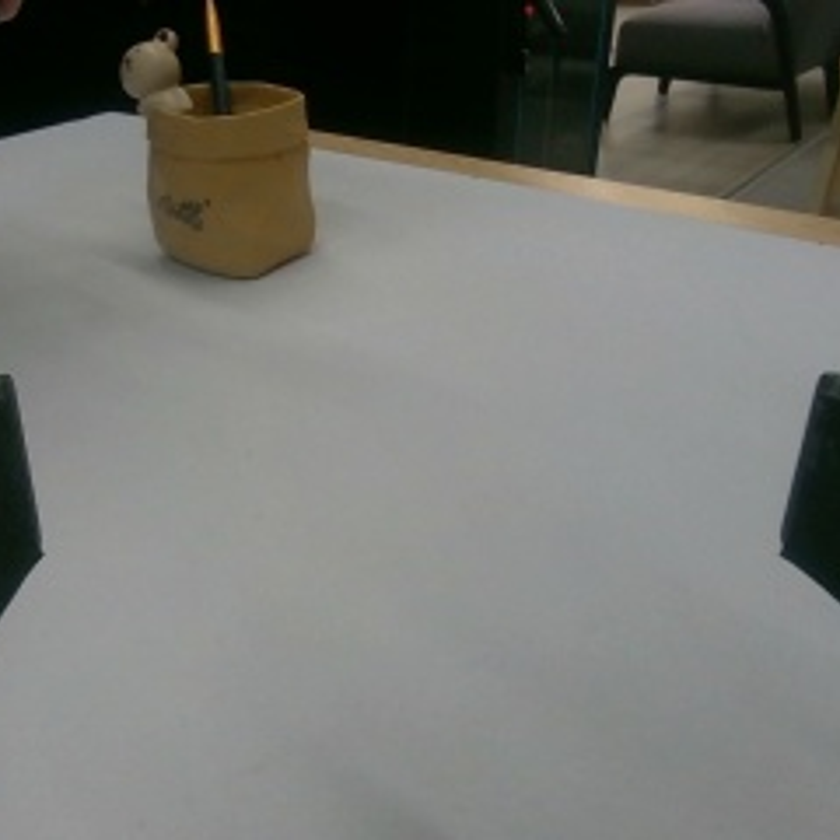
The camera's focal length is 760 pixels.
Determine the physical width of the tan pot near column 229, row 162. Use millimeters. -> 76
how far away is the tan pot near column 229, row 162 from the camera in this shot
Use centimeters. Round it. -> 34
